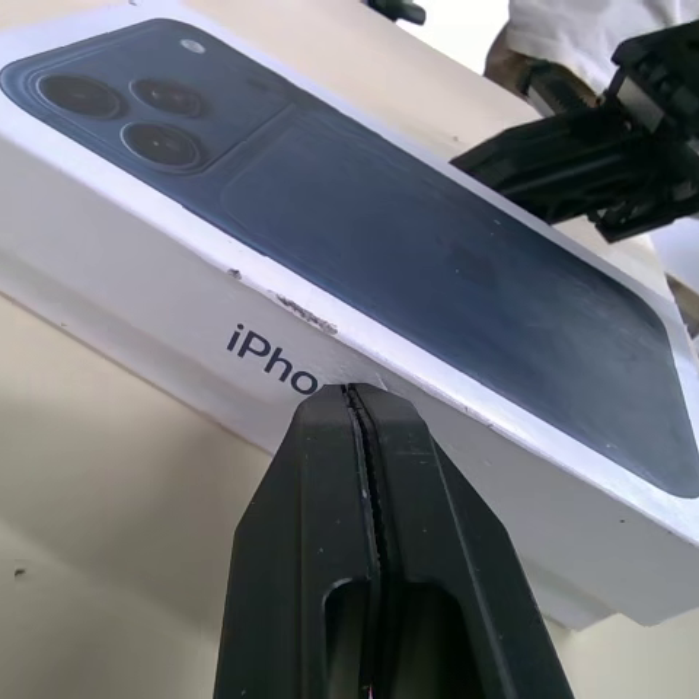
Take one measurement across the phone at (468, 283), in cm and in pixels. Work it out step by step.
Physical span ~ 16.2 cm
Opposite edges: (70, 45), (686, 414)
Span in the image = sqrt((686 - 70)**2 + (414 - 45)**2) = 718 px
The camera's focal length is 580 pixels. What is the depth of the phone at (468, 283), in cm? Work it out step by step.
Distance from the camera = focal length * physical span / span in the image = 580 * 16.2 / 718 = 13.1 cm
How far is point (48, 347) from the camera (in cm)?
12.6
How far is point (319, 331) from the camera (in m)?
0.10
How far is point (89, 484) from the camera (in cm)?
10.9
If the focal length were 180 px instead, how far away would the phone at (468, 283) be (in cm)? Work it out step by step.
Distance from the camera = focal length * physical span / span in the image = 180 * 16.2 / 718 = 4.1 cm
